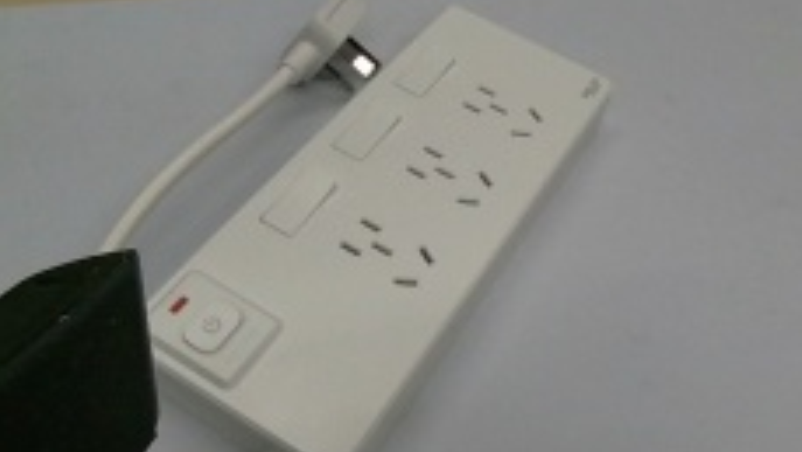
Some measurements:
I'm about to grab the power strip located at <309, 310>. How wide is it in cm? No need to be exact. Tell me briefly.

About 9 centimeters across.

